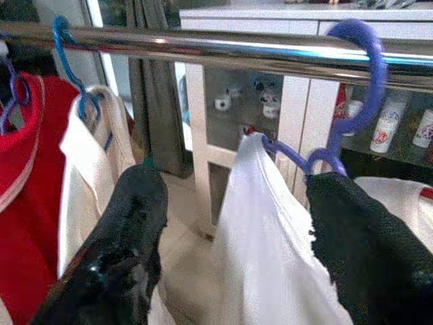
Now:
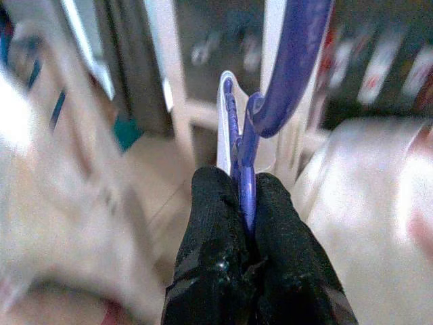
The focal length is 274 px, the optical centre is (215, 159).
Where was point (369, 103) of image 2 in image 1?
[381, 155]
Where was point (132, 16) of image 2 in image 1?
[163, 66]
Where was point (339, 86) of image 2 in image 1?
[352, 137]
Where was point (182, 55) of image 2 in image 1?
[206, 102]
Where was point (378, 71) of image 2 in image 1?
[388, 126]
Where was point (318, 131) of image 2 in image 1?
hidden
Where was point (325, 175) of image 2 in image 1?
hidden
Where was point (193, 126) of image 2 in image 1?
[212, 166]
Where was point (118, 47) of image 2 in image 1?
[146, 91]
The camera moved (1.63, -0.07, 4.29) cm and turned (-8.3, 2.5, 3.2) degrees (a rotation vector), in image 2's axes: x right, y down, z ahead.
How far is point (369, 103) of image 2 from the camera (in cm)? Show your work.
In image 1: (381, 155)
Lens distortion: small
With the camera's turn undone = (381, 155) rotated by (8.3, -2.5, -3.2) degrees = (366, 107)
Parallax in y = 107 − 103 = 4 px, too small to triangulate
Depth ≈ 65.2 cm
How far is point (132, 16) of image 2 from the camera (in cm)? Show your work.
In image 1: (163, 66)
Lens distortion: small
With the camera's turn undone = (163, 66) rotated by (8.3, -2.5, -3.2) degrees = (140, 22)
Parallax in x = 140 − 132 = 8 px, too small to triangulate
Depth ≈ 102.3 cm
